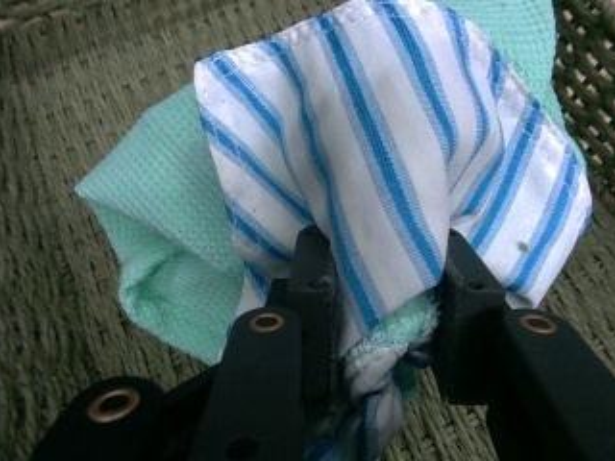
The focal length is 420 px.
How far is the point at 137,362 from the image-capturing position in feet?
0.635

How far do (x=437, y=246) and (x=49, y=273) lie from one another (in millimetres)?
185

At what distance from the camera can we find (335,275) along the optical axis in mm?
88

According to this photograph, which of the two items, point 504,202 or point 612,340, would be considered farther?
point 612,340

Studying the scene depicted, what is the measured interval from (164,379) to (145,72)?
16.9cm

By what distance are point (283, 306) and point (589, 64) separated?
0.586ft

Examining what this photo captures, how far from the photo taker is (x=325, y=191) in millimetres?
92

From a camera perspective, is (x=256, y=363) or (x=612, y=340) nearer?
(x=256, y=363)

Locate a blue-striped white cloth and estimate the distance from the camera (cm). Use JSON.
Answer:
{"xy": [394, 154], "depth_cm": 8.1}

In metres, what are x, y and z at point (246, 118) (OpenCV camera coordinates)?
(-0.014, -0.026, 0.099)

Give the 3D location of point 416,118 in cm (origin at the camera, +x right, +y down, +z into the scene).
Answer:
(2.2, -2.2, 8.1)

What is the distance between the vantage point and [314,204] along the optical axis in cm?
9.6

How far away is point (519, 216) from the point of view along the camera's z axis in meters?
0.099

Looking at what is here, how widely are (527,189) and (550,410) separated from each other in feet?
0.213

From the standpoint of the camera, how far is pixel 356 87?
0.277ft

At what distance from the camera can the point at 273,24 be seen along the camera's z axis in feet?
0.820

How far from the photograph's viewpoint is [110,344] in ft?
0.647

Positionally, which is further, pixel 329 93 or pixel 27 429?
pixel 27 429

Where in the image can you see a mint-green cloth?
[173,241]
